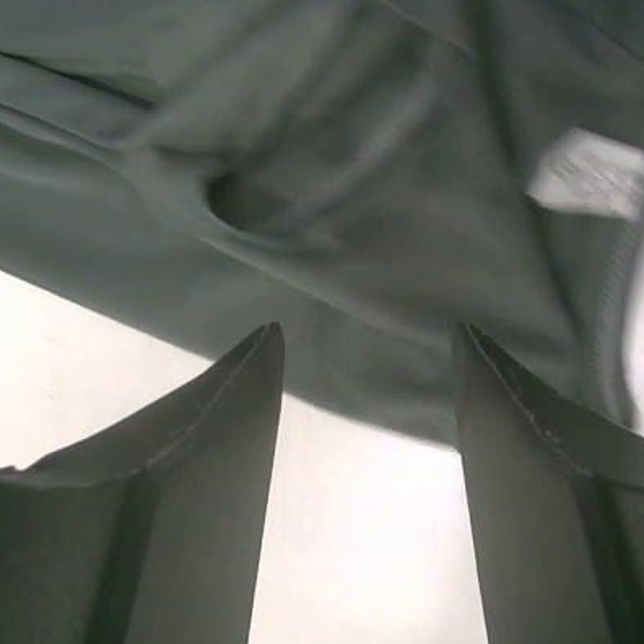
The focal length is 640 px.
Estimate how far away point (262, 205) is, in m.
0.249
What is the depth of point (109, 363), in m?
0.344
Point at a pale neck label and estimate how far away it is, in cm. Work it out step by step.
Location: (591, 173)
Edges: (581, 213), (607, 138)
Apparent span = sqrt((607 - 581)^2 + (213 - 138)^2) = 79 px
Actual span: about 2.6 cm
Depth = focal length * actual span / apparent span = 640 * 2.6 / 79 = 21.1 cm
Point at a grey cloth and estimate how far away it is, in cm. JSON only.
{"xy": [215, 108], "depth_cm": 23.6}
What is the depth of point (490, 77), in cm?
19.8
